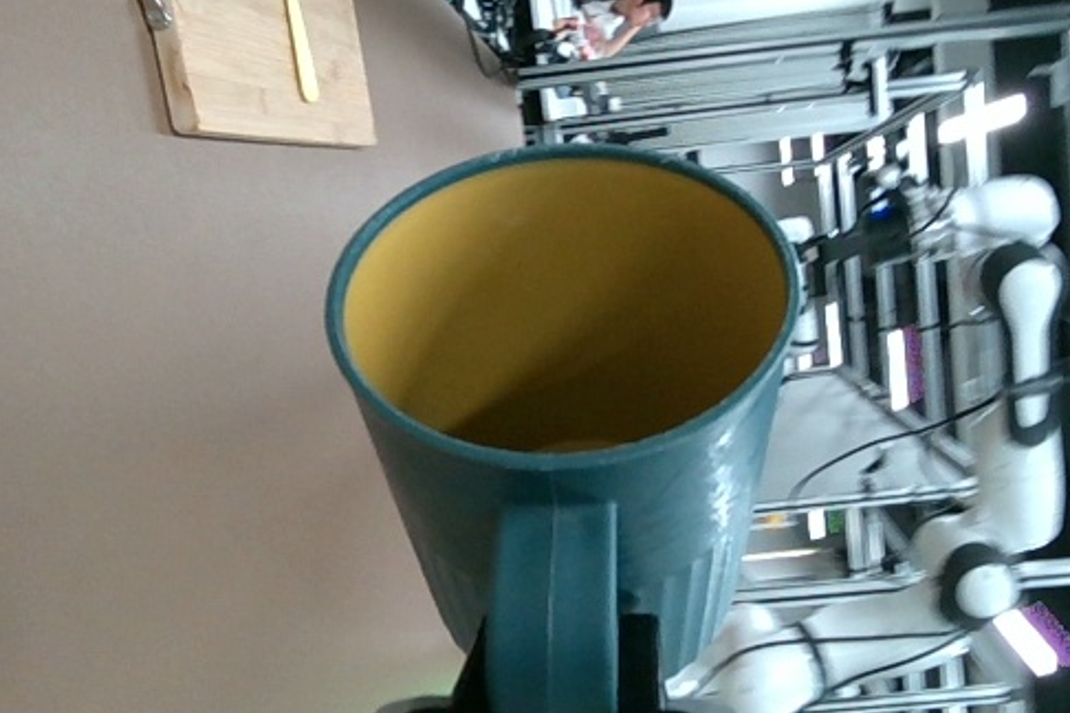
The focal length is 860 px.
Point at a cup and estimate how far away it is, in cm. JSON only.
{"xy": [558, 322], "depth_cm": 19.7}
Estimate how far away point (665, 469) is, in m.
0.126
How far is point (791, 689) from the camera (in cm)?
102.4
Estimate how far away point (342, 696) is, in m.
0.669
